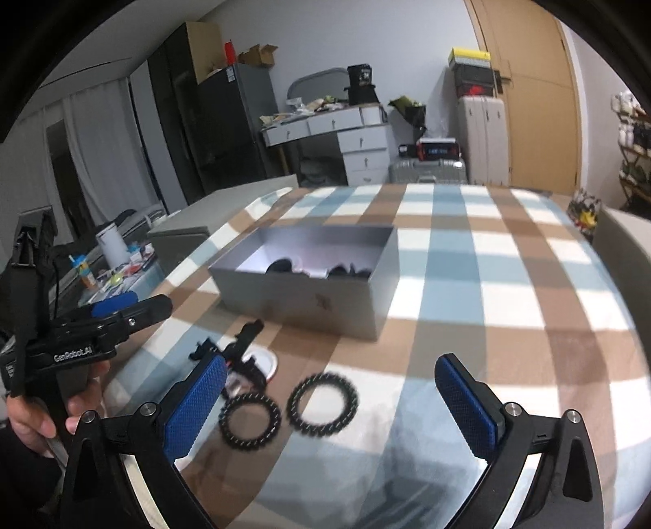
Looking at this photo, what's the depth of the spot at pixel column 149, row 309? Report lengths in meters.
0.139 meters
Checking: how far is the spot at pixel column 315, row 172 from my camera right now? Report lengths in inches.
76.3 inches
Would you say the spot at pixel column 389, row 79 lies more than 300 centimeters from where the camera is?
no
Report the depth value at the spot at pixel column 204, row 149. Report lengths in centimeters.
200.2 centimeters
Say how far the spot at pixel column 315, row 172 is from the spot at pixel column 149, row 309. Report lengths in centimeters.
202.3 centimeters
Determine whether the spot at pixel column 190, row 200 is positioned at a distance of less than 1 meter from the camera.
no
